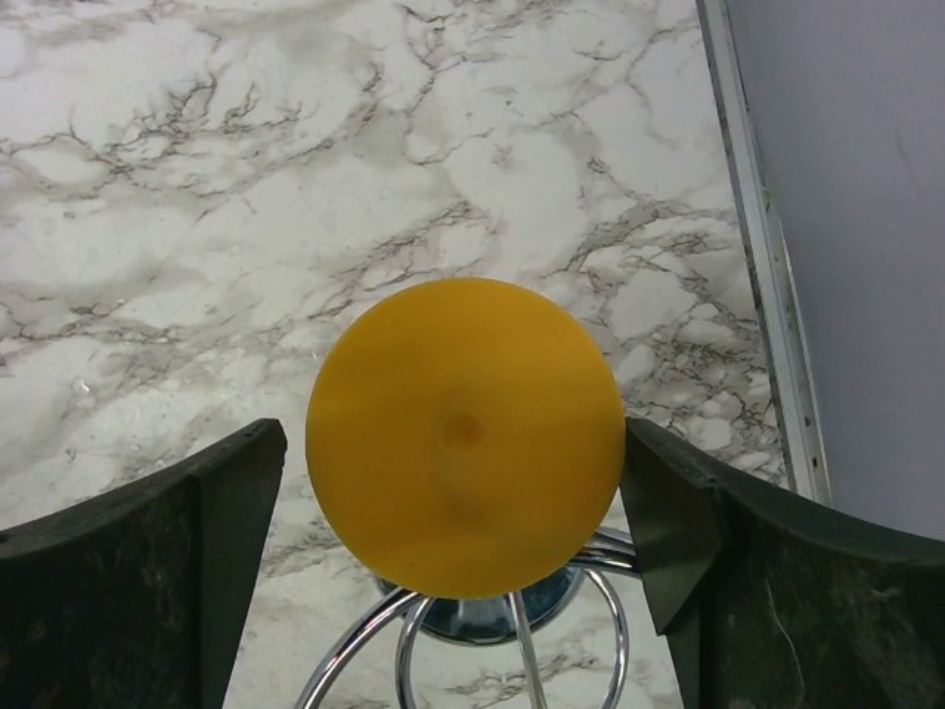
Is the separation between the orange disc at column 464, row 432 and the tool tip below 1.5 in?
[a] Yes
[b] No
[a] Yes

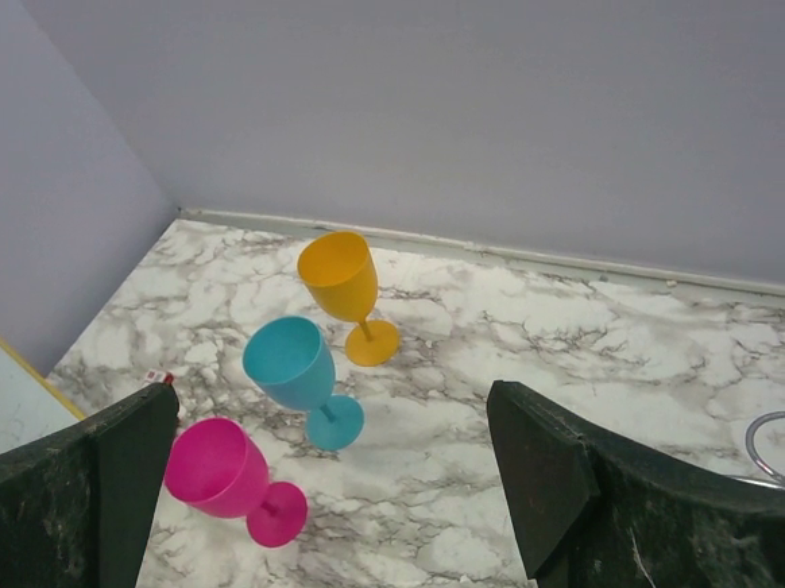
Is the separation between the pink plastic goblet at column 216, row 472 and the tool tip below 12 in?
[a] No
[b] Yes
[a] No

